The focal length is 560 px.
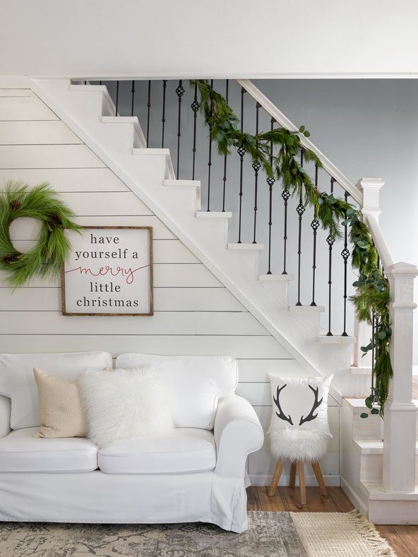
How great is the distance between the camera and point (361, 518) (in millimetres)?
3096

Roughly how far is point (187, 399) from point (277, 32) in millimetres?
2116

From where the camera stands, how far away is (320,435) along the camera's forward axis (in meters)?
3.39

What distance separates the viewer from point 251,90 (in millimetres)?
3749

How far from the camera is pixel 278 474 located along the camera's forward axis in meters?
3.47

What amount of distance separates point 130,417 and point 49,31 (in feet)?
6.93

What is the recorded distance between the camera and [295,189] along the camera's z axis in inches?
145

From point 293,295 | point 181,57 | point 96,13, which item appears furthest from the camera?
point 293,295

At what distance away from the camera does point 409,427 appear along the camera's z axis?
3.02 m

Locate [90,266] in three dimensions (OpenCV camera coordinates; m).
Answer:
(-0.78, -0.08, 3.68)

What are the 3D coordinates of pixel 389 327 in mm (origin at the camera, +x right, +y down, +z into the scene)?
(980, 265, 3094)

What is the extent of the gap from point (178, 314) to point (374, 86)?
2.91 m

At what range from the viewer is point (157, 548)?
8.84 feet

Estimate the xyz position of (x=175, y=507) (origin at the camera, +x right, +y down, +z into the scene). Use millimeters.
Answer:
(-174, 1184, 2904)

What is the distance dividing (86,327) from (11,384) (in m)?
0.59

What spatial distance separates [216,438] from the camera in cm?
304

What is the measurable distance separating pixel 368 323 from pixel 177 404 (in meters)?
1.25

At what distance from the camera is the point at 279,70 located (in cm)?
352

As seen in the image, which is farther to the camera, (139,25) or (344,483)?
(344,483)

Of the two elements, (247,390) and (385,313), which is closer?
(385,313)

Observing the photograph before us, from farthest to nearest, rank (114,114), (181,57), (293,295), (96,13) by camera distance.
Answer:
1. (293,295)
2. (114,114)
3. (181,57)
4. (96,13)

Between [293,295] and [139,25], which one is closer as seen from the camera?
[139,25]

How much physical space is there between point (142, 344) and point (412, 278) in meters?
1.72
